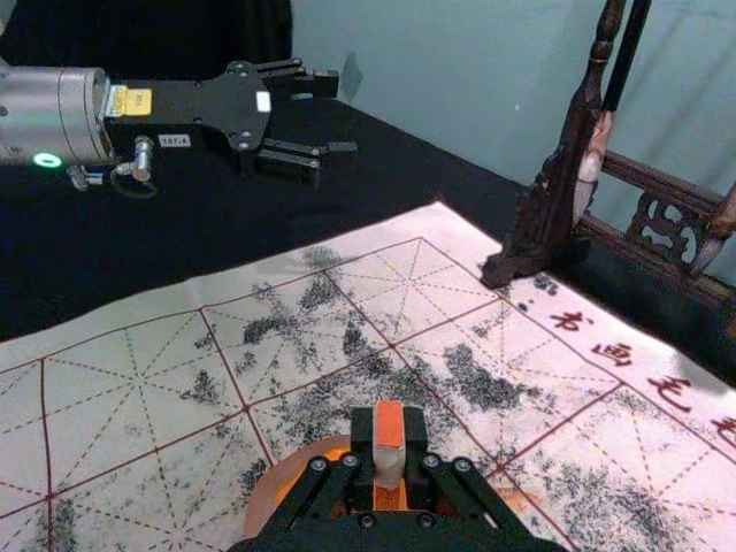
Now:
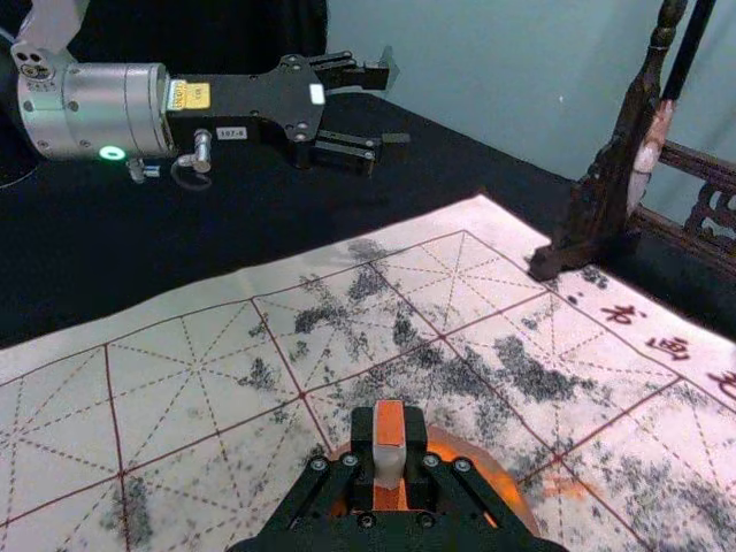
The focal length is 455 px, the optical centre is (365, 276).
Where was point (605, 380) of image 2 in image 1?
[550, 387]
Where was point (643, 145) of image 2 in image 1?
[585, 155]
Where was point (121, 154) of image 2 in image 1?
[57, 161]
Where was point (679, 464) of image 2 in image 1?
[616, 470]
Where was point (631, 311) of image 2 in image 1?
[579, 317]
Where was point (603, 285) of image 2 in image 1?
[553, 292]
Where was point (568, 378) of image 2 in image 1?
[515, 386]
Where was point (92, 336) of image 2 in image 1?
[29, 350]
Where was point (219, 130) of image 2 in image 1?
[161, 137]
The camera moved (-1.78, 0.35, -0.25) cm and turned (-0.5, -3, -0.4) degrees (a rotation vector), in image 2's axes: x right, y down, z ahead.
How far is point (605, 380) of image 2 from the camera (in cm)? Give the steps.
Match in image 1: (550, 387)
Lens distortion: small
Without the rotation = (550, 387) rotated by (0.5, 3, 0.4) degrees = (577, 387)
Parallax in x = 577 − 605 = -28 px
Pixels from centre = 577 − 365 = 212 px
Depth = (focal length × move right − pixels from centre × move ahead) ÷ parallax = (455 × (-1.78) − 212 × (-0.25)) ÷ (-28) = (-809.9 − (-53)) ÷ (-28) = -756.9 ÷ (-28) = 27.0 cm
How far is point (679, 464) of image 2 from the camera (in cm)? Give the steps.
Match in image 1: (616, 470)
Lens distortion: small
Without the rotation = (616, 470) rotated by (0.5, 3, 0.4) degrees = (646, 473)
Parallax in x = 646 − 679 = -33 px
Pixels from centre = 646 − 365 = 281 px
Depth = (focal length × move right − pixels from centre × move ahead) ÷ parallax = (455 × (-1.78) − 281 × (-0.25)) ÷ (-33) = (-809.9 − (-70.25)) ÷ (-33) = -739.65 ÷ (-33) = 22.4 cm
